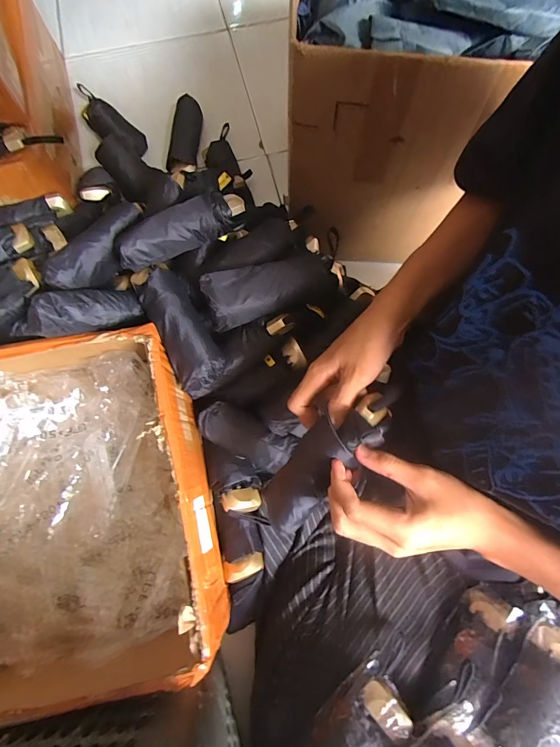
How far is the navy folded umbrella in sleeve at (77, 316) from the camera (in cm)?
42.8
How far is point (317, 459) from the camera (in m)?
0.304
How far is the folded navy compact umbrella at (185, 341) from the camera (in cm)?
45.0
